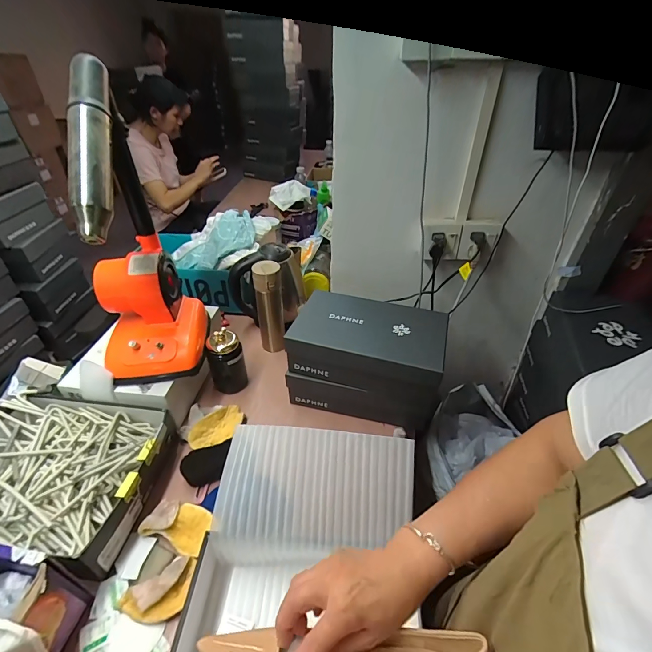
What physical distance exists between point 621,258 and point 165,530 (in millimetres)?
1089

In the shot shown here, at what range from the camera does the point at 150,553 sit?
0.56m

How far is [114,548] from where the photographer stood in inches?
21.59

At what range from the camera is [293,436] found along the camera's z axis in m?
0.53

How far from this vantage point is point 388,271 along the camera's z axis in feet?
3.05

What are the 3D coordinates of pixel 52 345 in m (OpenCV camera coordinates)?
(-0.691, 0.049, 0.898)

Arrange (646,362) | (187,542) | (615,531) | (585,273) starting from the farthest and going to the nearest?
1. (585,273)
2. (187,542)
3. (646,362)
4. (615,531)

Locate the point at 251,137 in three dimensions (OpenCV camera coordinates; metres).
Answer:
(-0.386, -0.984, 1.854)

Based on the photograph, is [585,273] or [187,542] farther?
[585,273]

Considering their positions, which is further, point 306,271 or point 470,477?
point 306,271

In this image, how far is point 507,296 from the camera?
3.147 ft

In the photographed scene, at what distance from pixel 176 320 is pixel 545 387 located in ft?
3.04

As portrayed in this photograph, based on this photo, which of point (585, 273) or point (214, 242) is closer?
point (585, 273)

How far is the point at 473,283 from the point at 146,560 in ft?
2.82

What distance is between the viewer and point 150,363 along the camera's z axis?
69.0 centimetres

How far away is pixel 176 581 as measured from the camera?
0.52 metres

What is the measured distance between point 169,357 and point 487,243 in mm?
722

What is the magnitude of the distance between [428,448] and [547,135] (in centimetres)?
67.4

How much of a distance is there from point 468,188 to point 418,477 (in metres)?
0.66

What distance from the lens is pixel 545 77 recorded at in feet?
2.10

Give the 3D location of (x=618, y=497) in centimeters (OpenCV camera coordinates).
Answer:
(18.0, 10.5, 21.8)

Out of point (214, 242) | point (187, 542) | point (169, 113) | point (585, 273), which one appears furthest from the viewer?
point (169, 113)

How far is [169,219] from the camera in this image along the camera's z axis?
1649 millimetres
